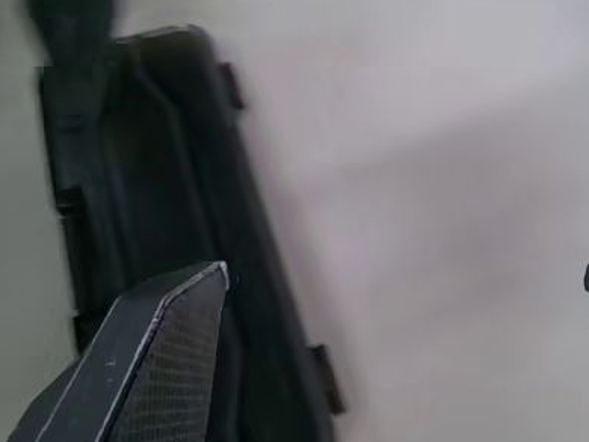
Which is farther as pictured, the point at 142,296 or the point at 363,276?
the point at 363,276

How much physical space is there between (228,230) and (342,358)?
2.74 inches

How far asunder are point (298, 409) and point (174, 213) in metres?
0.09

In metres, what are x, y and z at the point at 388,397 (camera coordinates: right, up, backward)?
(0.036, -0.068, -0.225)

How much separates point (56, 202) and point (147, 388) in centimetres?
20.1

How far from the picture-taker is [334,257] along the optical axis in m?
0.26

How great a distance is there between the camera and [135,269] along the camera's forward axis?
0.784 feet

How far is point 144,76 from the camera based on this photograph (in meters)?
0.28

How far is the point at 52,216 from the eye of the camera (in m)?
0.27

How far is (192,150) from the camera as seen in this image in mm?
263

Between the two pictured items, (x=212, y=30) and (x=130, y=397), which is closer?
(x=130, y=397)

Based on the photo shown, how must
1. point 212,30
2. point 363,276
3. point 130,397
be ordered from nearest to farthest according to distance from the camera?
point 130,397 < point 363,276 < point 212,30

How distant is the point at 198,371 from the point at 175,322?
13 mm

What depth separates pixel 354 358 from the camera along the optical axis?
23.5 cm

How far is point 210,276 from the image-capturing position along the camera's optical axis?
9.3cm

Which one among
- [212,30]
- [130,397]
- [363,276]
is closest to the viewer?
[130,397]

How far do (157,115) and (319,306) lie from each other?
111 mm

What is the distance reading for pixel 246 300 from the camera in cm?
23.5

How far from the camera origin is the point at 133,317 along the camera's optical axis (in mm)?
74

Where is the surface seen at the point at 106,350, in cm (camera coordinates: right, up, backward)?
(-2.2, -1.5, -6.9)

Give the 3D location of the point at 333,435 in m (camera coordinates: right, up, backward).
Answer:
(0.014, -0.079, -0.217)

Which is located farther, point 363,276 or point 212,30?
point 212,30

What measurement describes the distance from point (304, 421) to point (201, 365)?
13.9 centimetres
